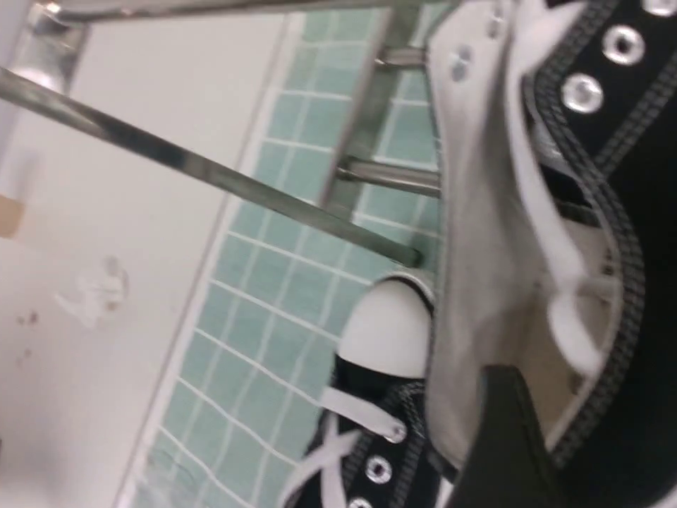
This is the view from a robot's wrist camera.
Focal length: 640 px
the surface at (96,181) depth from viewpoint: 78.1 cm.
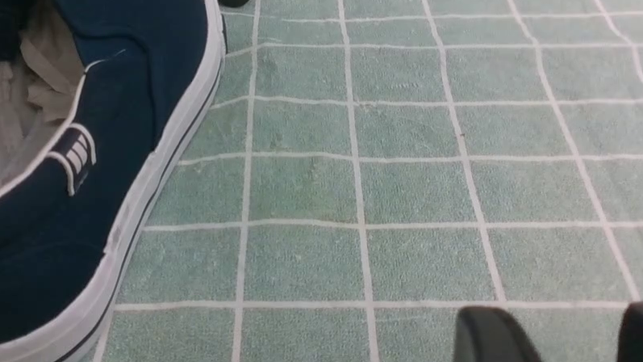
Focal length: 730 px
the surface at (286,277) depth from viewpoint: 27.7 cm.
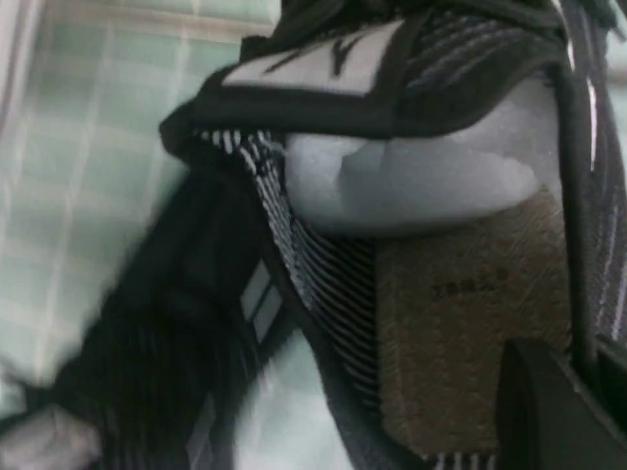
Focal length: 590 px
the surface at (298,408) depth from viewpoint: 31.1 cm.
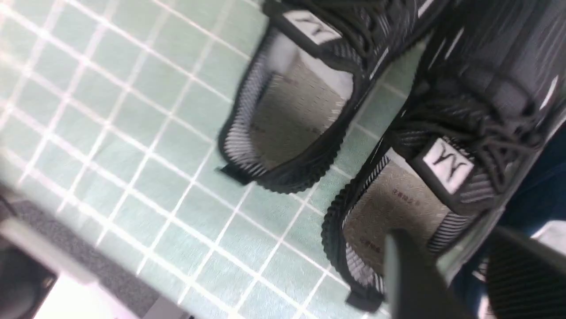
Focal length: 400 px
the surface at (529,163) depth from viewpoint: 26.4 cm.
